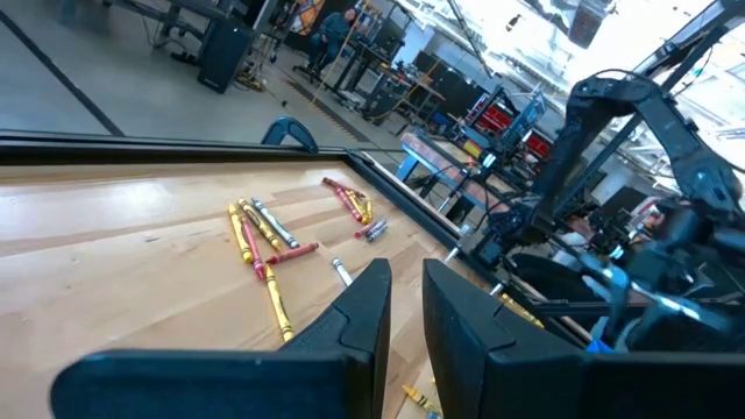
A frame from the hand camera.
> Would an arrow drawn from the gripper pointing toward the grey crayon at pixel (260,207) aim to the right or left?
left
> When adding a border on one side to centre the grey crayon at pixel (260,207), which side gets the border, left or right?
left
